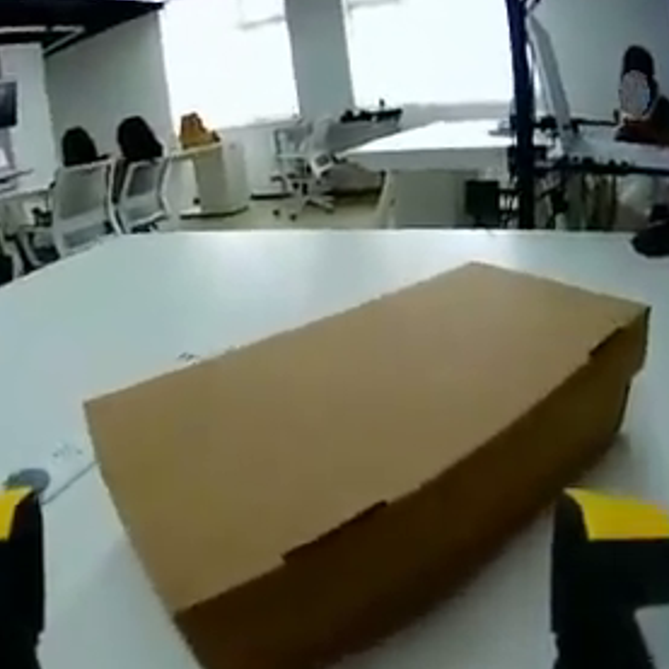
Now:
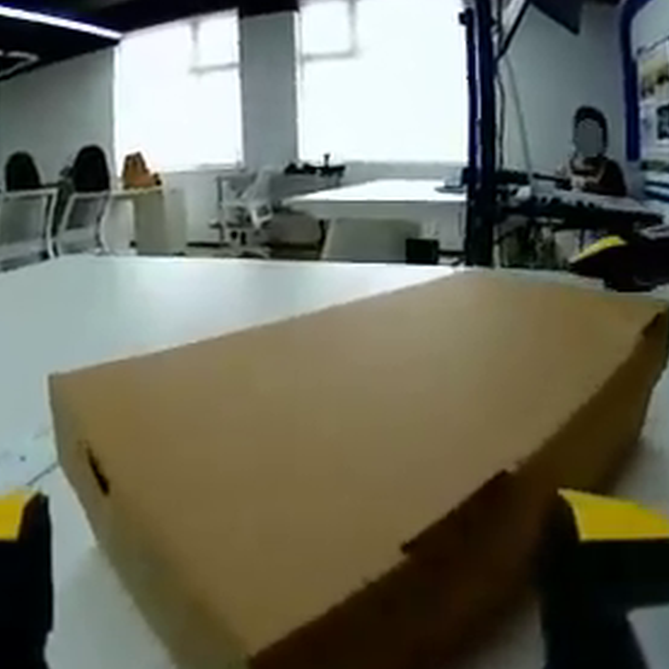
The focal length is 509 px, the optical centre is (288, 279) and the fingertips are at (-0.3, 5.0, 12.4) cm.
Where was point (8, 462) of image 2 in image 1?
[67, 455]
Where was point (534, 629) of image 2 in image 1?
[501, 598]
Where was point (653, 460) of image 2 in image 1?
[629, 449]
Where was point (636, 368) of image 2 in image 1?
[599, 373]
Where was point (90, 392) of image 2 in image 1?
[113, 416]
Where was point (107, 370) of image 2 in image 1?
[127, 394]
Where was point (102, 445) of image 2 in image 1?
[112, 466]
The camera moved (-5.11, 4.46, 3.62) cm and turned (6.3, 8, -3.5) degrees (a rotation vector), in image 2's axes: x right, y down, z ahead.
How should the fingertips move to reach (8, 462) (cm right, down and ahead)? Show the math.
Match in image 1: (67, 455)
Lens distortion: too large to triangulate
Depth ≈ 26.9 cm
Right of the camera ≈ -17.6 cm
Down from the camera ≈ 11.5 cm
Offset = (right, down, depth) - fingertips = (-17.6, 11.5, 26.9) - (-0.3, 5.0, 12.4) = (-17.3, 6.5, 14.5) cm
If I closed now, would that point be between the fingertips? no
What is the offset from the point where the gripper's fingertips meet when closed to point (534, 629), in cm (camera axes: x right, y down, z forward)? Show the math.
Match in image 1: (501, 598)
Lens distortion: too large to triangulate
Depth ≈ 14.5 cm
Right of the camera ≈ 9.5 cm
Down from the camera ≈ 13.5 cm
Offset = (right, down, depth) - fingertips = (9.5, 13.5, 14.5) - (-0.3, 5.0, 12.4) = (9.8, 8.5, 2.1) cm
If I closed now, would that point be between the fingertips? no
